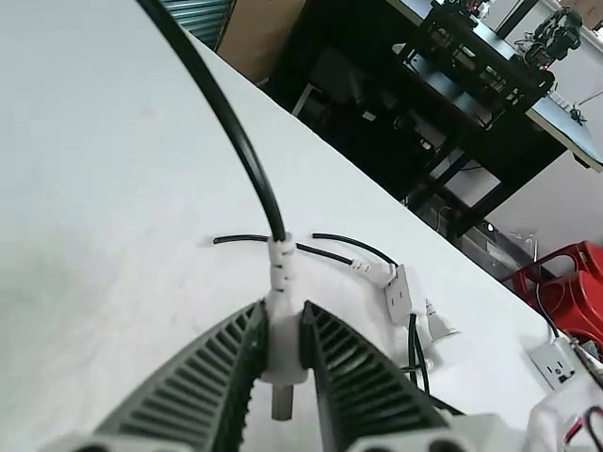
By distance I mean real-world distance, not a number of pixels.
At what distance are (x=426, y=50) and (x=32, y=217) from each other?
1232 millimetres

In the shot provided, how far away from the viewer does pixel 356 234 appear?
0.407 m

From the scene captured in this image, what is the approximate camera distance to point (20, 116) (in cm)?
29.5

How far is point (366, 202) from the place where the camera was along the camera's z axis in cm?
45.4

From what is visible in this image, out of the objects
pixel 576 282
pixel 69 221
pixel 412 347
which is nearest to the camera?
pixel 69 221

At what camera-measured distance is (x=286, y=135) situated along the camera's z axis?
1.512 ft

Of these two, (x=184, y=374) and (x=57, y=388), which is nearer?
(x=184, y=374)

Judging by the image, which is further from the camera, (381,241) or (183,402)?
(381,241)

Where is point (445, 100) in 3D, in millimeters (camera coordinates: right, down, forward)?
(399, -356, 1194)

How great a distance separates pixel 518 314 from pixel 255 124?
1.157 feet

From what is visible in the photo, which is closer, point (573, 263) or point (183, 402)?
point (183, 402)

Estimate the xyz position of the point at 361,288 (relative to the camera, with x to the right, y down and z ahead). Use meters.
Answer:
(0.050, 0.052, 0.360)

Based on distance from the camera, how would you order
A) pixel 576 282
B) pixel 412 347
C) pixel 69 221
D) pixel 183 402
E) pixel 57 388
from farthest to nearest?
pixel 576 282, pixel 412 347, pixel 69 221, pixel 57 388, pixel 183 402

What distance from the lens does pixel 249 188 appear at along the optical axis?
0.370 metres

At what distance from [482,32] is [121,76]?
3.441 ft

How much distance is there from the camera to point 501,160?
1.710 meters

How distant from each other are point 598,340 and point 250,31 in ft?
4.918

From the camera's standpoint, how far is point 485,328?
0.420 m

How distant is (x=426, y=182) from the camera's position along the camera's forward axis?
155.8 cm

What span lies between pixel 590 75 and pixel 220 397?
2069 millimetres

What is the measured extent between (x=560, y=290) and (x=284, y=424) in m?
1.699

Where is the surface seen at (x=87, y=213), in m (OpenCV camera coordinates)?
(-0.138, -0.009, 0.272)

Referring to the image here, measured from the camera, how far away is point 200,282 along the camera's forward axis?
0.281 meters
